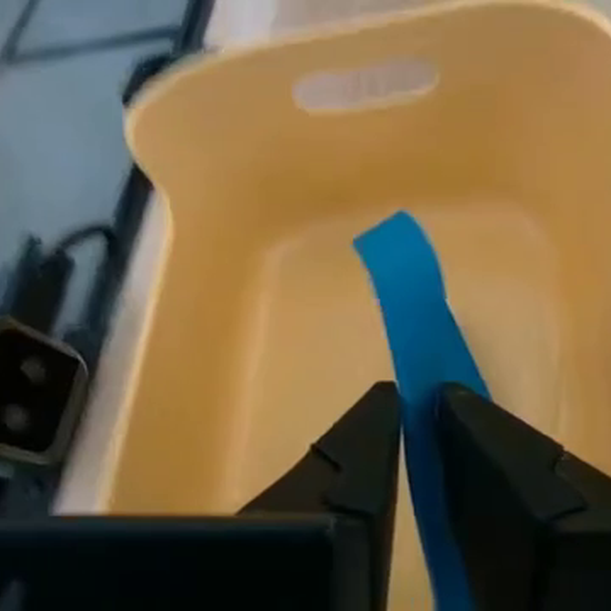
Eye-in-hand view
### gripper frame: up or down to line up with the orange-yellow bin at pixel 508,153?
up

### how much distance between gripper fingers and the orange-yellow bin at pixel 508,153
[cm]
10.8 centimeters

